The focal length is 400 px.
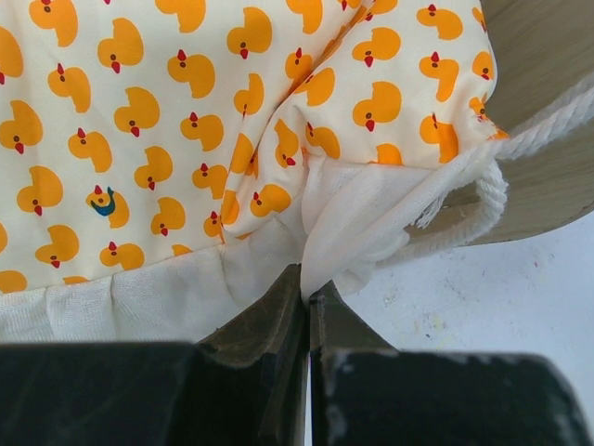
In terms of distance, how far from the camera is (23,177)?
0.15 meters

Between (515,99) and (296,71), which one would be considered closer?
(296,71)

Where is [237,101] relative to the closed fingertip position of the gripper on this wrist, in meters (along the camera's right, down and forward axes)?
(-0.027, -0.064, 0.003)

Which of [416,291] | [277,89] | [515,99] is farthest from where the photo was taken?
[416,291]

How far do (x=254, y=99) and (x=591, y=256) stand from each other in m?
0.45

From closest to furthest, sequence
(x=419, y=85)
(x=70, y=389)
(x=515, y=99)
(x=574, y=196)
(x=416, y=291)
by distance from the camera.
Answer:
(x=70, y=389) → (x=419, y=85) → (x=574, y=196) → (x=515, y=99) → (x=416, y=291)

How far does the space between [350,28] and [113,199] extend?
112 mm

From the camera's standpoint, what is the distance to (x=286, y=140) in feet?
0.48

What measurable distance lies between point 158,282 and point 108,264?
2.1 cm

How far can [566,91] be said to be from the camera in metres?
0.18

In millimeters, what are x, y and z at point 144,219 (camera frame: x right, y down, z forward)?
(-62, -1, 168)

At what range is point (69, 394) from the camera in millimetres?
32

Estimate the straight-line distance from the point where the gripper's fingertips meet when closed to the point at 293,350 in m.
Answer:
0.06

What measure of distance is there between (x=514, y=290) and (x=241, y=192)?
33.8 cm

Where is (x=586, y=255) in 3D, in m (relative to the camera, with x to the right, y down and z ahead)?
(0.321, 0.035, 0.421)

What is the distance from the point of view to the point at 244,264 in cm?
17.7

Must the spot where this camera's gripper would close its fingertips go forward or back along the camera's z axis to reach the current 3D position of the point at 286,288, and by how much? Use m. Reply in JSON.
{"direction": "back", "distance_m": 0.034}

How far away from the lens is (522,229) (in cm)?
22.4

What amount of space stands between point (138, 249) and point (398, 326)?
0.25 meters

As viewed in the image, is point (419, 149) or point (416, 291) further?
point (416, 291)

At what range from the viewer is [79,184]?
6.12 inches

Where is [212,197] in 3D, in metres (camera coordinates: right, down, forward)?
(-0.035, -0.011, 0.171)

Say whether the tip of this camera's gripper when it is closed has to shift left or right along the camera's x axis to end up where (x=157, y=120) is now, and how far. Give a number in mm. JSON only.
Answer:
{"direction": "left", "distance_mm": 56}

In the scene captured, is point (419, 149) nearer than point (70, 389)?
No

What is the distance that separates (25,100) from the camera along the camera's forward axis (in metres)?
0.14

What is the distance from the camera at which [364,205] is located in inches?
5.04

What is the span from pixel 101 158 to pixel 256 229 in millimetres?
64
